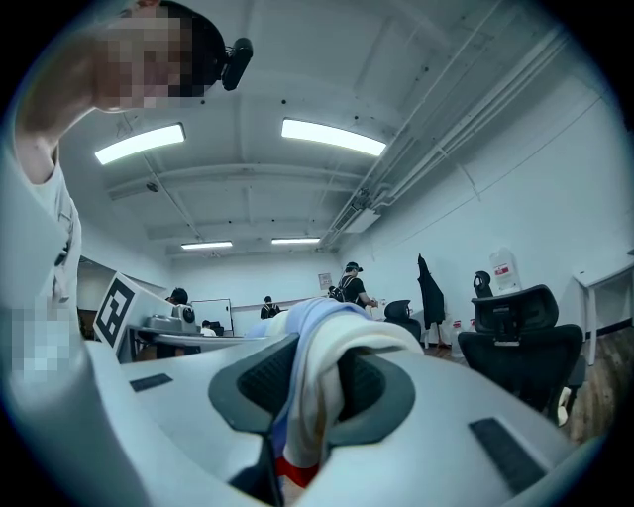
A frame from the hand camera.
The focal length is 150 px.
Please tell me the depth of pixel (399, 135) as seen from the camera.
roughly 5.8 feet

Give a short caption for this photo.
Gripper holding fabric in a workroom

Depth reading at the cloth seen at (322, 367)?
roughly 0.3 feet

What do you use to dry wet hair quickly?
A hair dryer

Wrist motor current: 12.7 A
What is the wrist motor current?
The wrist motor current is 12.7 A.

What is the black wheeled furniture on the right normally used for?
Sitting on

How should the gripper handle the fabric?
Grip gently and avoid snagging it

